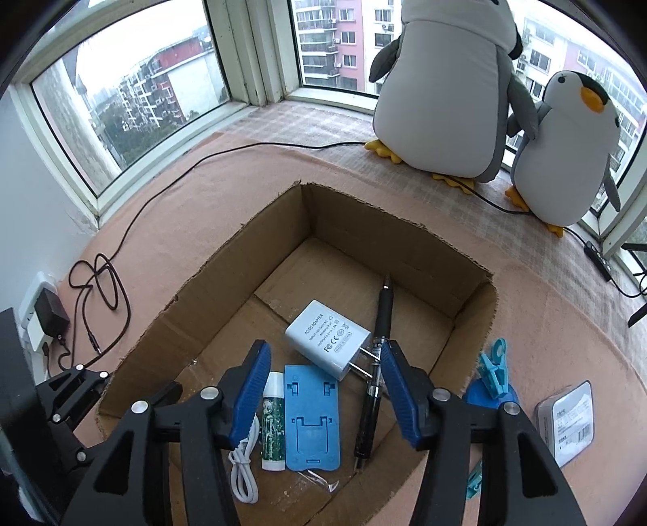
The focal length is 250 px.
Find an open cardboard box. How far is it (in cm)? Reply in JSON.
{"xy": [194, 283], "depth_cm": 15.5}
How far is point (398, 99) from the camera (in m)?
0.224
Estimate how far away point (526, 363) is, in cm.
15.9
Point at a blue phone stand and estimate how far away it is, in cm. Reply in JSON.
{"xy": [311, 421], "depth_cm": 14.8}
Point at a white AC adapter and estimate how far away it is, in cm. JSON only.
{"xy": [330, 338], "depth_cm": 15.5}
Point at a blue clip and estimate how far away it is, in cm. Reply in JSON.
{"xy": [493, 372], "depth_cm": 14.1}
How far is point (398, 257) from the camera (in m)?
0.182
